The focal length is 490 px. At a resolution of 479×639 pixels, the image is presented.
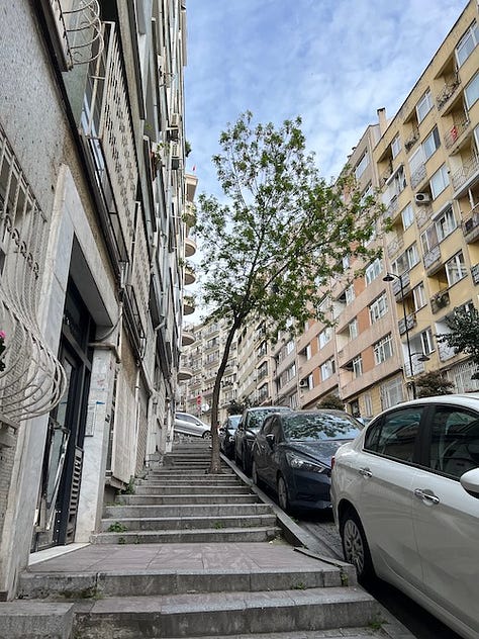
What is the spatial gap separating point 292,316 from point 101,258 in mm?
8987

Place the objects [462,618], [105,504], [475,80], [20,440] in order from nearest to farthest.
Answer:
[462,618]
[20,440]
[105,504]
[475,80]

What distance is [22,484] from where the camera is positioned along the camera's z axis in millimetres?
3787

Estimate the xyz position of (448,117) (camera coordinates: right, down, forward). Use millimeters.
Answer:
(11013, -10639, 26000)

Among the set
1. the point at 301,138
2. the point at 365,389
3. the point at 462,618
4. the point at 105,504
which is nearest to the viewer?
the point at 462,618

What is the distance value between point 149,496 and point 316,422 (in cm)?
335

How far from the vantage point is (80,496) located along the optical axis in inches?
256

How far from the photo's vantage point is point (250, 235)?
13.9m

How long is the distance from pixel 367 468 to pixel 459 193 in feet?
74.8

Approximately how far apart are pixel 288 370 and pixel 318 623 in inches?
1798

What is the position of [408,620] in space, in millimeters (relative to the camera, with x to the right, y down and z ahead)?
(1377, 2446, 4008)

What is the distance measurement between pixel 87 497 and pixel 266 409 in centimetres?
975

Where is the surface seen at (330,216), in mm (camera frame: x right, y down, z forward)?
(2622, -2941, 14125)

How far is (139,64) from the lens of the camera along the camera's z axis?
349 inches

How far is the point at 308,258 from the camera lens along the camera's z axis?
1435 cm

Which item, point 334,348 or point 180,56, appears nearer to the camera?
point 180,56

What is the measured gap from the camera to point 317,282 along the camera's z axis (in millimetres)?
15914

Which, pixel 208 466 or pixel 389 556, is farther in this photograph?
pixel 208 466

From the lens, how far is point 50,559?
4.86 meters

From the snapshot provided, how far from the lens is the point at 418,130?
93.2ft

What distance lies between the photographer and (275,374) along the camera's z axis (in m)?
54.6

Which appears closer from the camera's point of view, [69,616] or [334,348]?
[69,616]

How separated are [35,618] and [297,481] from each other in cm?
505
